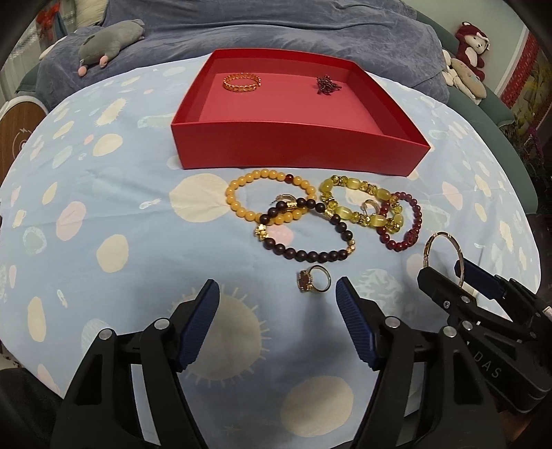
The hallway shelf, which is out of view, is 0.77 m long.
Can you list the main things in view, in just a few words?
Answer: Bracelets, rings, a box, a tablecloth, stuffed toys, gripper
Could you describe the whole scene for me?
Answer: A black robotic gripper reaches over a table covered with a light blue cloth with pale dots. Beaded bracelets and small rings lie in front of a red open box, which holds a couple more pieces of jewelry. Behind the table is a green seat draped with a grey cover, with some stuffed toys on it.
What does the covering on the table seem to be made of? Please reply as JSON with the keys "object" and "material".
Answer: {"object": "table covering", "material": "fabric"}
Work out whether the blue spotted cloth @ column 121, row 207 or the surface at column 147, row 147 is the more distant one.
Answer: The surface at column 147, row 147.
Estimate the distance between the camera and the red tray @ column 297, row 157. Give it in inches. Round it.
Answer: 7 inches.
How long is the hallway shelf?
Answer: The hallway shelf is 0.77 m long.
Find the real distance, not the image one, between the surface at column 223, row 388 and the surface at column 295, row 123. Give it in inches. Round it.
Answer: 7 inches.
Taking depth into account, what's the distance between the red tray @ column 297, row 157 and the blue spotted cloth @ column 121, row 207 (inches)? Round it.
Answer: 6 inches.
